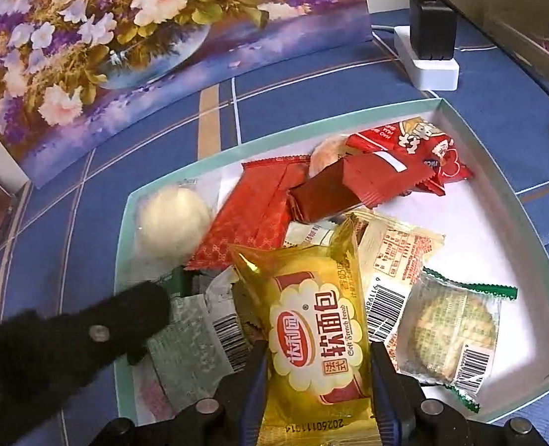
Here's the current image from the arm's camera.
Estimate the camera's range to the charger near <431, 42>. 236 millimeters
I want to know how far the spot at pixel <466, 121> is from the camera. 237 millimeters
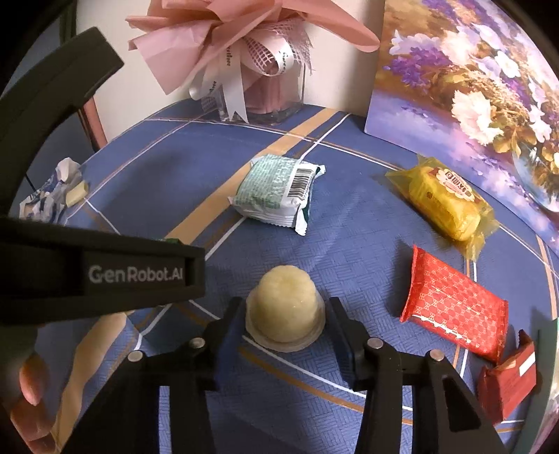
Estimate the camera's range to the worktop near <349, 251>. 148 millimeters
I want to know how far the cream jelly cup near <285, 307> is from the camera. 93 millimeters
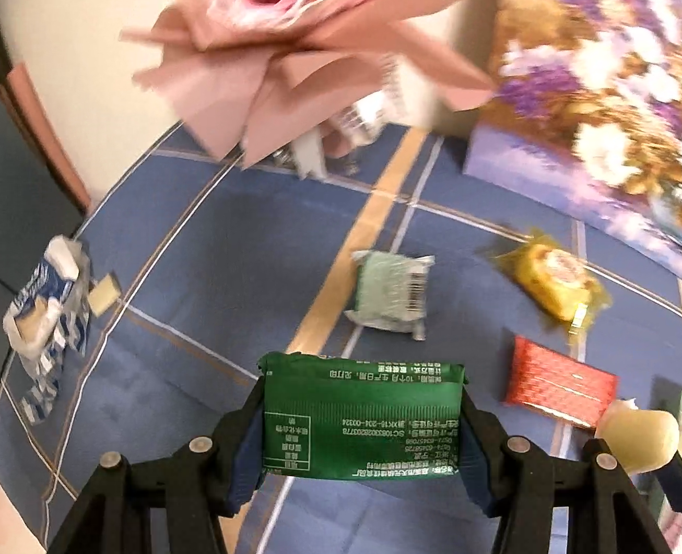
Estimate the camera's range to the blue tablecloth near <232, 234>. 326 millimeters
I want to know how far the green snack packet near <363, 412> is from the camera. 89 millimeters
